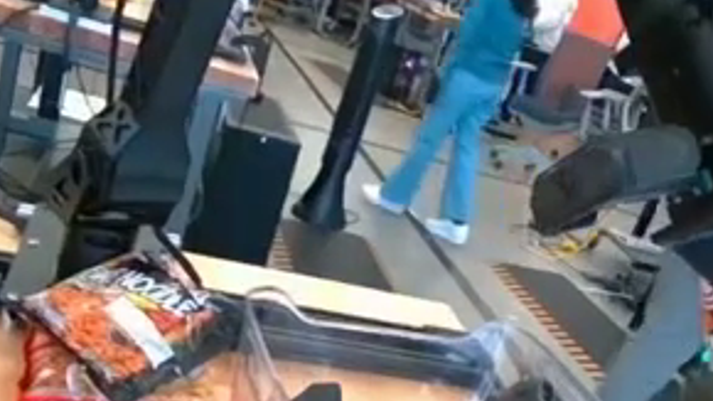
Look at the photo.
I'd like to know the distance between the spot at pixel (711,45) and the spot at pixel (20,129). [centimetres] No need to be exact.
296
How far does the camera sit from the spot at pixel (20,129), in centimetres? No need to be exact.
294
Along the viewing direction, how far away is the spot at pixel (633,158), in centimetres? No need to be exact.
25
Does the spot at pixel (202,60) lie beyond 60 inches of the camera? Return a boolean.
False
